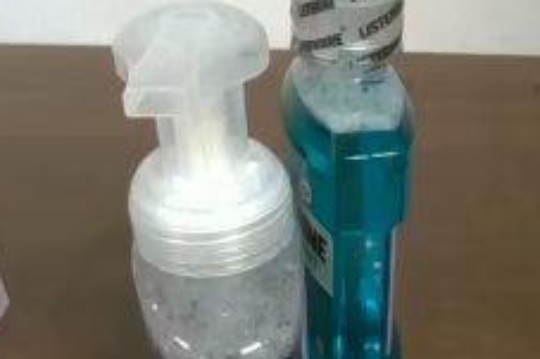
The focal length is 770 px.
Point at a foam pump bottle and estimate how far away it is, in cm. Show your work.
Pixel: (212, 217)
Edges: (139, 297), (302, 275)
Size in pixels = √((302 − 139)² + (297 − 275)²) = 164 px
Real size ≈ 4.1 cm
Distance from the camera = focal length × real size / size in pixels = 770 × 4.1 / 164 = 19.2 cm
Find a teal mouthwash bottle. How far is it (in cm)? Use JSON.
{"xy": [346, 91], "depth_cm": 21.4}
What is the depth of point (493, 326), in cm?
34.4
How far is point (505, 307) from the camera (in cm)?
35.5
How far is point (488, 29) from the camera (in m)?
0.594
